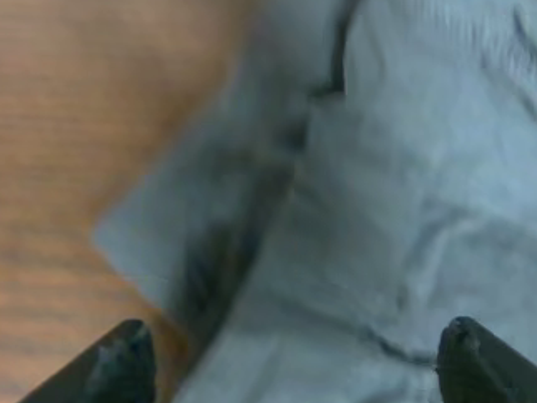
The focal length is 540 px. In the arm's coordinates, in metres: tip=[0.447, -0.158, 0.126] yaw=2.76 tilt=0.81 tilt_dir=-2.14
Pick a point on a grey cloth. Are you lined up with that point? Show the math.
Grey cloth: pixel (466, 160)
Spot straight below the gripper: (231, 344)
Offset right in the image ≈ 0.109 m
Offset up in the image ≈ 0.085 m
Image right, in the arm's axes = (cos(yaw), sin(yaw)) = (cos(2.76), sin(2.76)) = (-0.928, 0.372)
Image up, in the arm's axes = (-sin(yaw), cos(yaw)) = (-0.372, -0.928)
Move = offset right * image right + offset up * image up = 0.109 * (-0.928, 0.372) + 0.085 * (-0.372, -0.928) = (-0.133, -0.038) m
Target = tip + move = (0.447, -0.158) + (-0.133, -0.038) = (0.314, -0.196) m
Length of the move = sqrt((-0.133)^2 + (-0.038)^2) = 0.138 m
Lined up (within 0.02 m)? 0.138 >= 0.02, so no
